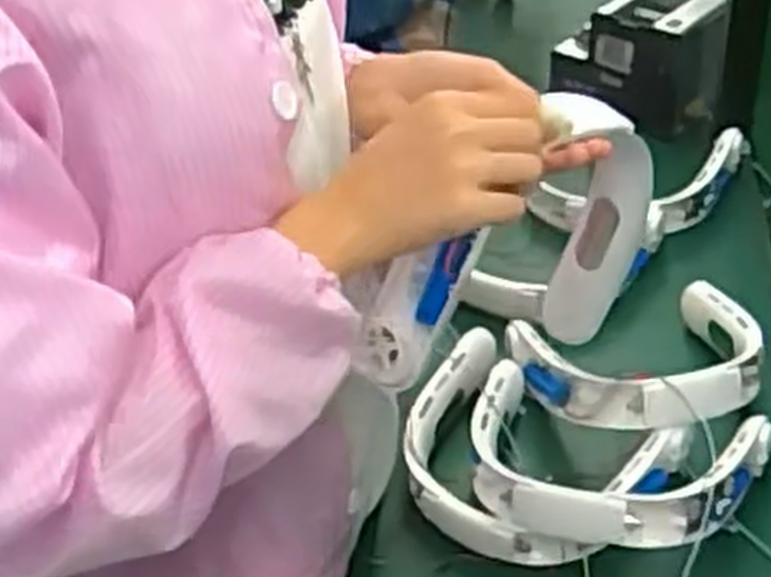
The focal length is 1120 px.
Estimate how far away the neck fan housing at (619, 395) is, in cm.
102.7
